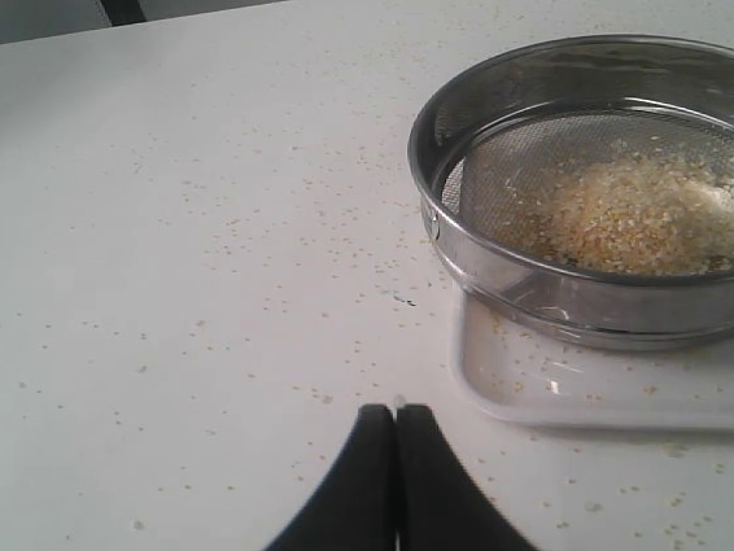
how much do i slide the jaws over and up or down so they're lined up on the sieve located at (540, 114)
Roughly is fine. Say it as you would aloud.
Ninety-three millimetres to the right; thirty millimetres up
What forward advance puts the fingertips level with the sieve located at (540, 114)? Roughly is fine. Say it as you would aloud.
Three hundred three millimetres
